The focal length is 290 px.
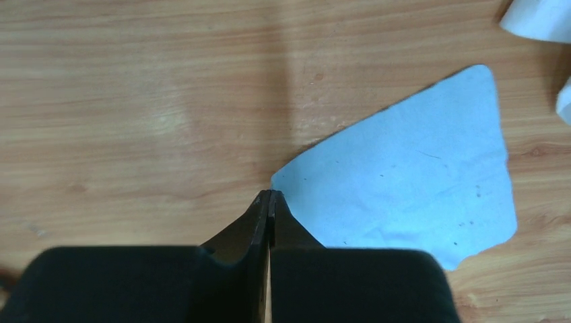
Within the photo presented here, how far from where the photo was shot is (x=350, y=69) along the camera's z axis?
13.9 cm

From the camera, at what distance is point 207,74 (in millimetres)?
135

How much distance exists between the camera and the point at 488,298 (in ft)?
0.759

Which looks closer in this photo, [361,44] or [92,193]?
[361,44]

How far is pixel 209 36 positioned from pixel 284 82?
40mm

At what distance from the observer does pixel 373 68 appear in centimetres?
14.0

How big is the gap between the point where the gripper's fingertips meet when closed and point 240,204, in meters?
0.029

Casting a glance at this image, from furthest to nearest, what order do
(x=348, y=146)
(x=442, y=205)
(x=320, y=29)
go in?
(x=442, y=205), (x=348, y=146), (x=320, y=29)

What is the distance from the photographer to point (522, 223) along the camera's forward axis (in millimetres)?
195

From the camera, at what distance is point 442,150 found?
0.537 ft

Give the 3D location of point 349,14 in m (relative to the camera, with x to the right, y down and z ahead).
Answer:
(0.029, -0.065, 0.128)

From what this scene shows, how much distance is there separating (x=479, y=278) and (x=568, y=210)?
7.4 cm

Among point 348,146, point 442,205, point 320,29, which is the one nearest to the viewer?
point 320,29

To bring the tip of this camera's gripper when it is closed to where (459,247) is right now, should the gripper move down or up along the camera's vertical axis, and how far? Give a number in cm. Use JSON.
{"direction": "down", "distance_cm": 4.2}

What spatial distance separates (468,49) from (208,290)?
6.22 inches

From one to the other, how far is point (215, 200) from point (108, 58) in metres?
0.089

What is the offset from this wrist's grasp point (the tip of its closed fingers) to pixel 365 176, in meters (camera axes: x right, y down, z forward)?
(0.054, -0.010, 0.019)

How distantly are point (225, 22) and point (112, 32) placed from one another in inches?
1.92

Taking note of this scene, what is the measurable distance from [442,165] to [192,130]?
0.466 ft

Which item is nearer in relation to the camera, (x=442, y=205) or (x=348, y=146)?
(x=348, y=146)

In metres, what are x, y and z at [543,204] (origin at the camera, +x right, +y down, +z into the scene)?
(0.172, 0.030, 0.189)

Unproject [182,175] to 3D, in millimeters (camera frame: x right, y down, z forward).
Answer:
(-55, 8, 158)

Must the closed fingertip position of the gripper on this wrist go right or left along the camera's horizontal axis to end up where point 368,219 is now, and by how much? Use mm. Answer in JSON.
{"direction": "right", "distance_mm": 60}

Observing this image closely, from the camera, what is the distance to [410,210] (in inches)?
7.18

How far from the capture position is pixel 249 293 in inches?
2.09

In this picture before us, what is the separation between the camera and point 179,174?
0.158 metres

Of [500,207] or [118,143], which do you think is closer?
[118,143]
